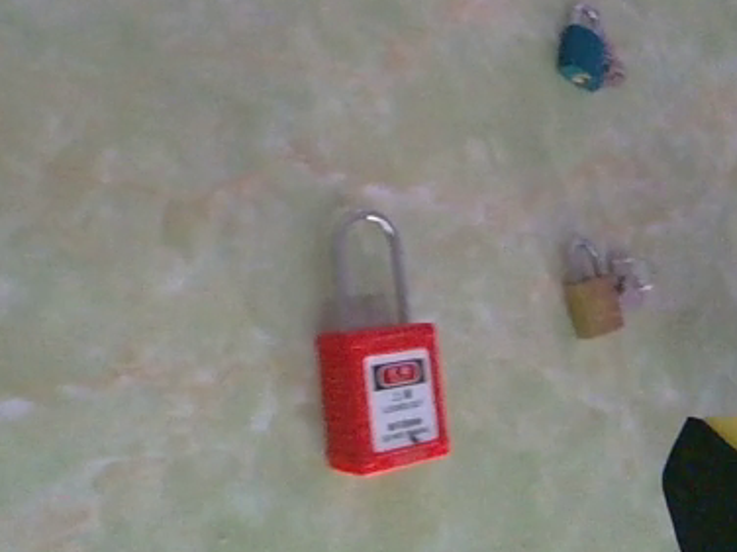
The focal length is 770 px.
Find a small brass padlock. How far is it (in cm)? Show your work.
Location: (592, 298)
Endpoints: (583, 240), (598, 335)
Apparent span = sqrt((598 - 583)**2 + (335 - 240)**2) = 96 px
Real span ~ 4.4 cm
Depth = focal length * real span / apparent span = 770 * 4.4 / 96 = 35.3 cm
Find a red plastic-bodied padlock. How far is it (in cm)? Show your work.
Location: (379, 370)
Endpoints: (317, 348), (434, 333)
Apparent span = sqrt((434 - 317)**2 + (348 - 333)**2) = 118 px
Real span ~ 4.1 cm
Depth = focal length * real span / apparent span = 770 * 4.1 / 118 = 26.8 cm
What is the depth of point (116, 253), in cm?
23.3
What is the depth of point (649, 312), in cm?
37.1
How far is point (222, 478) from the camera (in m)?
0.237
